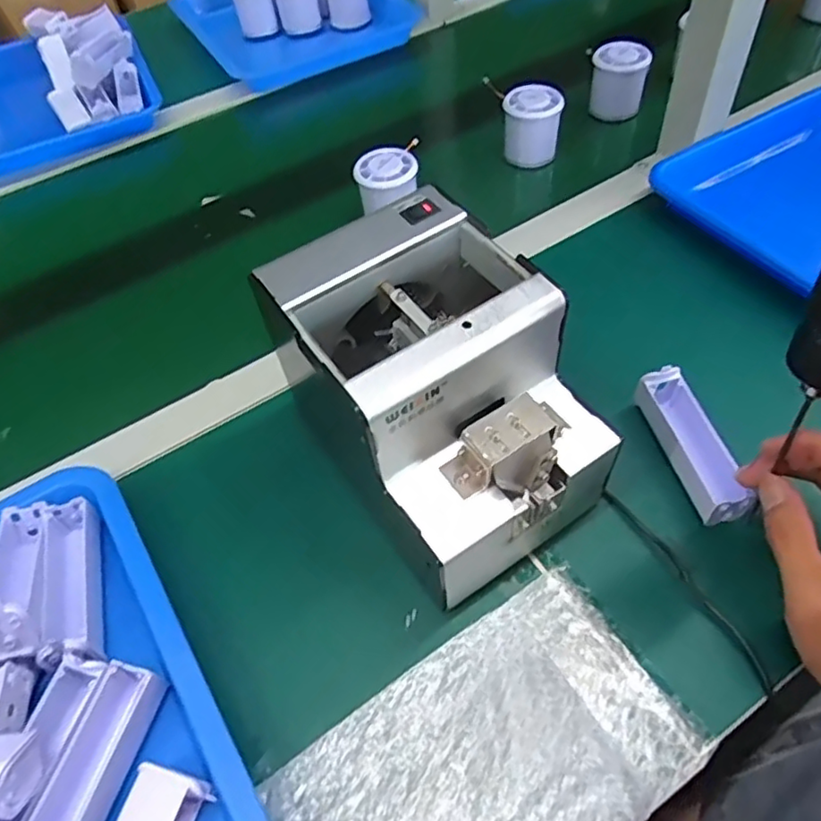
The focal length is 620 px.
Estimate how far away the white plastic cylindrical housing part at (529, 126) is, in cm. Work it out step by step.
Opposite edges: (533, 83), (533, 168)
Physical size ≈ 8.6 cm
Size in pixels = 168 - 83 = 85 px
Depth = focal length × physical size / size in pixels = 620 × 8.6 / 85 = 62.7 cm
